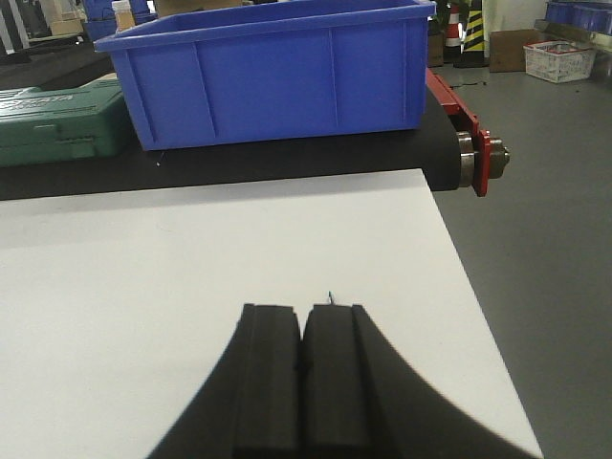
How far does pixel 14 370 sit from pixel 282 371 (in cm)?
41.8

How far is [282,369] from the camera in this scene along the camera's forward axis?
0.292 feet

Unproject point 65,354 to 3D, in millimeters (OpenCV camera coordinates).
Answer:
(-212, 125, 421)

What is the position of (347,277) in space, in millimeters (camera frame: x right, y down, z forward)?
(41, 65, 475)

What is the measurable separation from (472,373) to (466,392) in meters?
0.019

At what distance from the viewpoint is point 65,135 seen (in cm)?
74.2

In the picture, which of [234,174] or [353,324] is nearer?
[353,324]

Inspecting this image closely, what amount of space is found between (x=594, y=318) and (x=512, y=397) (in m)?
1.302

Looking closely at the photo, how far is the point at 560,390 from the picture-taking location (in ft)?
3.974

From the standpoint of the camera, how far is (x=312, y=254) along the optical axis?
20.52 inches

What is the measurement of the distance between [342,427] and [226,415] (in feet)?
0.062

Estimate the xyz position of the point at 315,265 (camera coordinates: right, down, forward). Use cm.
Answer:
(0.9, 5.6, 50.2)

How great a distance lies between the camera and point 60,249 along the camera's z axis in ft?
1.951

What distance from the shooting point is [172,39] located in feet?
2.168

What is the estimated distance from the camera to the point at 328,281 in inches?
18.65

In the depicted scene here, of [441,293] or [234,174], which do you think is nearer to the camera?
[441,293]

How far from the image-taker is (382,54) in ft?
2.162

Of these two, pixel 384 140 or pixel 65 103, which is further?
pixel 65 103

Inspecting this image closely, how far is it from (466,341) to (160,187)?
51.6 centimetres

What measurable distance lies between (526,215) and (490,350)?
5.809 feet

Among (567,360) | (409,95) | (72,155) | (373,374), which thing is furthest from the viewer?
(567,360)

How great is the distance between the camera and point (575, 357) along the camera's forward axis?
1297mm

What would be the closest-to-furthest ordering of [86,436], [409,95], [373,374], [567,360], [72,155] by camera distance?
[373,374], [86,436], [409,95], [72,155], [567,360]
